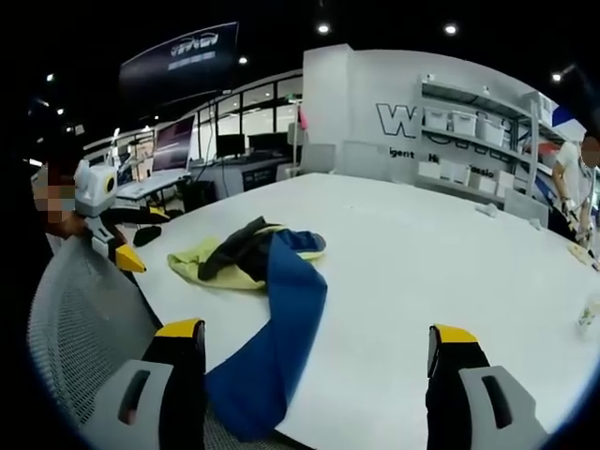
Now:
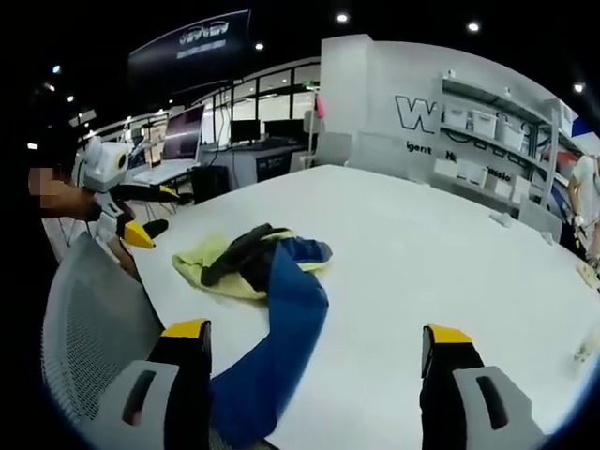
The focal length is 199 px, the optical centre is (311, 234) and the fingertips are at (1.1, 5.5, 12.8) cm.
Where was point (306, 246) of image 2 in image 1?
[300, 238]
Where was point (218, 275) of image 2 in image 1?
[215, 269]
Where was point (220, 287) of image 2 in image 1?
[218, 280]
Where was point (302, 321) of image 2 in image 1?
[302, 306]
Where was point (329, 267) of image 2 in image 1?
[324, 258]
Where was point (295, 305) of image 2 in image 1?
[295, 290]
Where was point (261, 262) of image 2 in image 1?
[257, 254]
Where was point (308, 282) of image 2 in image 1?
[307, 269]
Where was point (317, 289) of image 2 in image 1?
[315, 274]
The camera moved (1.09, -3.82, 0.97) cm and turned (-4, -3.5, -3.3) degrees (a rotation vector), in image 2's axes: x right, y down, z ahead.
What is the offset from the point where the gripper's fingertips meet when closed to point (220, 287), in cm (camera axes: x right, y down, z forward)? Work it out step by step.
Same point in image 1: (218, 280)
Lens distortion: small
With the camera's turn undone = (218, 280) rotated by (4, 3.5, 3.3) degrees = (231, 260)
Shift in y = 260 - 287 = -27 px
Pixels from centre = 260 - 234 = 26 px
Depth = (focal length * move down - pixels from centre * move ahead) / shift = (199 * (-3.82) - 26 * 0.97) / (-27) = (-760.18 - 25.22) / (-27) = -785.4 / (-27) = 29.1 cm
Right of the camera ≈ -14.8 cm
Down from the camera ≈ 8.6 cm
From the fingertips = (right, down, depth) - fingertips = (-14.8, 8.6, 29.1) - (1.1, 5.5, 12.8) = (-15.9, 3.1, 16.3) cm
Between the fingers? no
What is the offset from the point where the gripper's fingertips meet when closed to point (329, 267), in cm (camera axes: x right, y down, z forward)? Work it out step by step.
Same point in image 1: (324, 258)
Lens distortion: small
With the camera's turn undone = (324, 258) rotated by (4, 3.5, 3.3) degrees = (335, 245)
Shift in y = 245 - 267 = -22 px
Pixels from centre = 245 - 234 = 11 px
Depth = (focal length * move down - pixels from centre * move ahead) / shift = (199 * (-3.82) - 11 * 0.97) / (-22) = (-760.18 - 10.67) / (-22) = -770.85 / (-22) = 35.0 cm
Right of the camera = (x - centre x) * depth / focal length = (329 - 311) * 35.0 / 199 = 3.2 cm
Down from the camera = (y - centre y) * depth / focal length = (267 - 234) * 35.0 / 199 = 5.8 cm
From the fingertips = (right, down, depth) - fingertips = (3.2, 5.8, 35.0) - (1.1, 5.5, 12.8) = (2.1, 0.3, 22.2) cm
Between the fingers? no
